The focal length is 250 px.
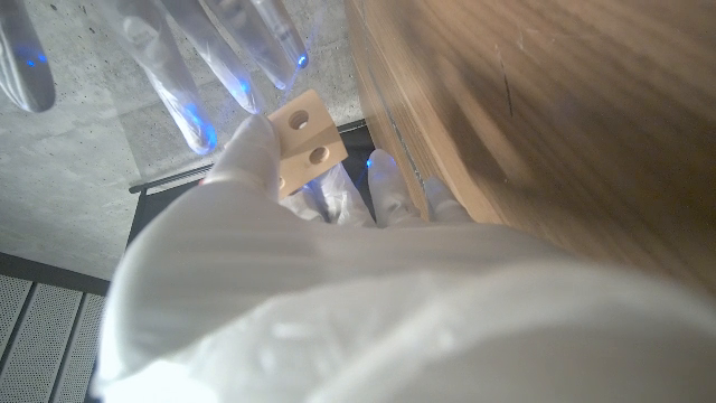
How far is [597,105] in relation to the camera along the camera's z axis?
0.311ft

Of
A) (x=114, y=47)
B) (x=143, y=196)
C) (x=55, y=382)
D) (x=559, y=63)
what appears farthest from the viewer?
(x=55, y=382)

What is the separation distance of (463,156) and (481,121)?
43mm

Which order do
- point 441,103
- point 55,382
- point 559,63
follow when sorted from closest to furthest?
point 559,63 < point 441,103 < point 55,382

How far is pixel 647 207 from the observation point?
88 mm

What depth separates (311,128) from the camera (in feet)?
0.436

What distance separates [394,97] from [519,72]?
0.891 ft

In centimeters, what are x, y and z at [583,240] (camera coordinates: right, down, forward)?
(10.9, 1.4, 11.7)

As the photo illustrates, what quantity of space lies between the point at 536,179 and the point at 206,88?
798 millimetres

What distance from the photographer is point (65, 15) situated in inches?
20.20

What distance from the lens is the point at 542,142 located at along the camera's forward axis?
12.6 cm

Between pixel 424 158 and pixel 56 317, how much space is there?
1.656 meters

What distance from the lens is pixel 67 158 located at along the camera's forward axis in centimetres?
74.4

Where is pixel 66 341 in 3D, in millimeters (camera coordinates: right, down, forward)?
(-1256, 540, 1095)

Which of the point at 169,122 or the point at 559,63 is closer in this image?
the point at 559,63

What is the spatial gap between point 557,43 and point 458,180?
0.140m

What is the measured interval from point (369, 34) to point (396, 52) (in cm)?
15.4

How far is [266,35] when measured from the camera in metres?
0.183

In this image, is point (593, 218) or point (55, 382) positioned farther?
point (55, 382)

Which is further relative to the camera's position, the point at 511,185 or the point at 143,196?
the point at 143,196

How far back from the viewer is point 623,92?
8.5cm

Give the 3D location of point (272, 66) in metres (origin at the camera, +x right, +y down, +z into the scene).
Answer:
(-0.064, -0.104, 0.198)

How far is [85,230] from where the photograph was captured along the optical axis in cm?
98.7
